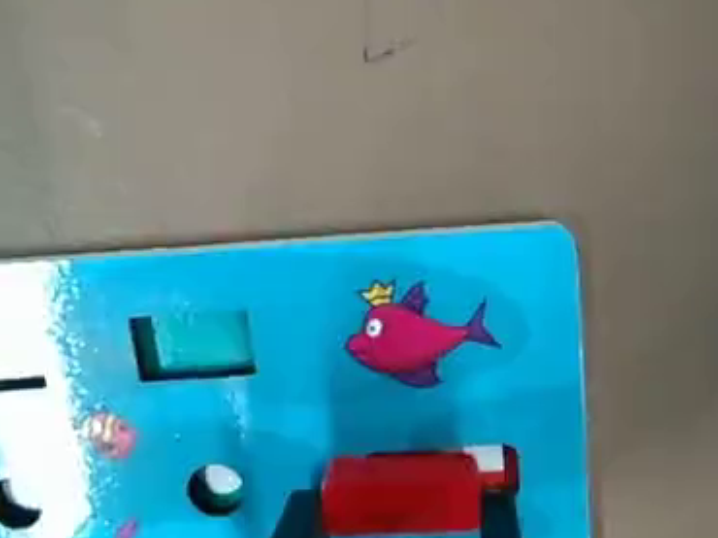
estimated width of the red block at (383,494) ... 15 mm
